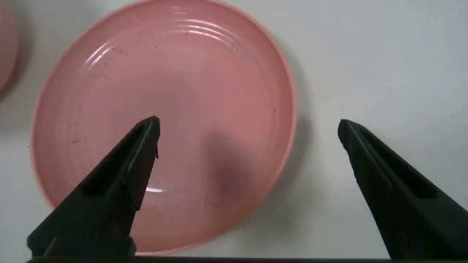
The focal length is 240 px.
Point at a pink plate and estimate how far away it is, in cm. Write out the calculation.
Position in the image: (189, 87)
Edges: (59, 62), (277, 178)
Size in pixels = √((277 - 59)² + (178 - 62)²) = 247 px
Actual size ≈ 18.6 cm
Distance from the camera = focal length × actual size / size in pixels = 240 × 18.6 / 247 = 18.1 cm
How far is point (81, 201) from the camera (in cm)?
7.4
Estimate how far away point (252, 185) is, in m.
0.166
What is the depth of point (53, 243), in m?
0.061
